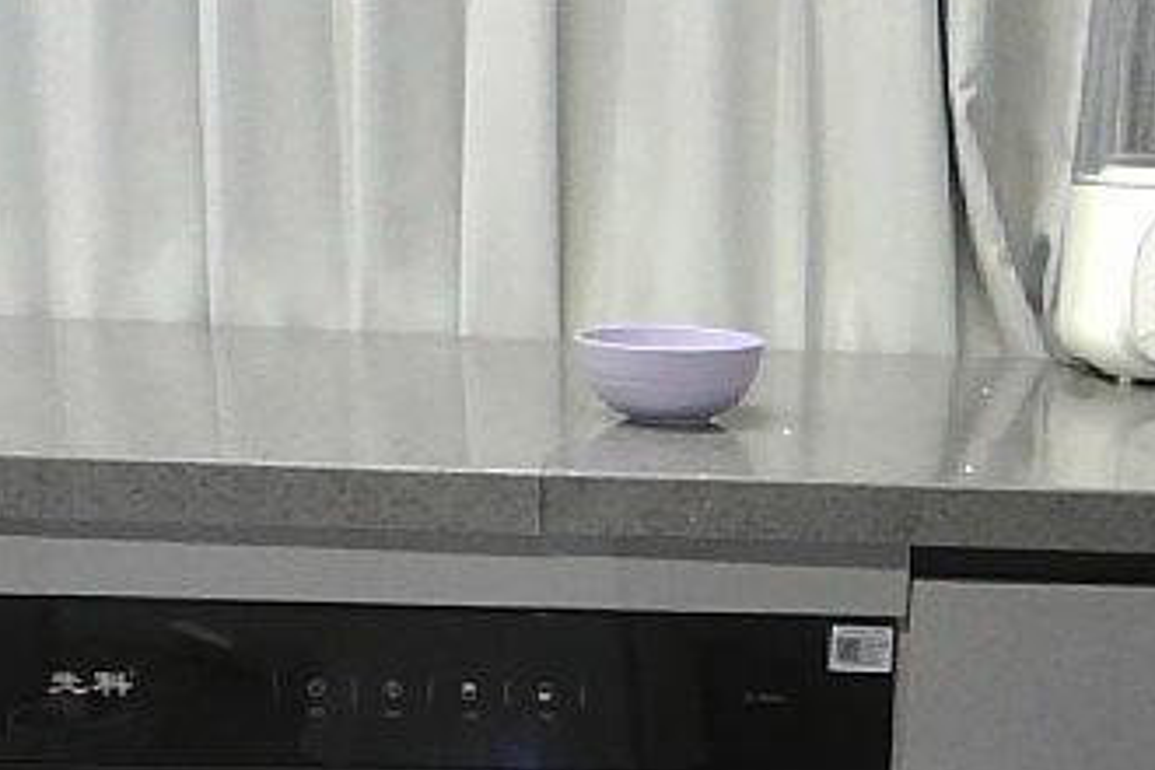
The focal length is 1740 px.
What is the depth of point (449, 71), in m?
1.60
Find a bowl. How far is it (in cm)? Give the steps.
Location: (666, 372)
Opposite edges: (586, 374), (754, 374)
Apparent size = 754 - 586 = 168 px
True size ≈ 11.5 cm
Depth = focal length * true size / apparent size = 1740 * 11.5 / 168 = 119.1 cm
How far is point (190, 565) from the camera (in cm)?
106.3
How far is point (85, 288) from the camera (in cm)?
164.1
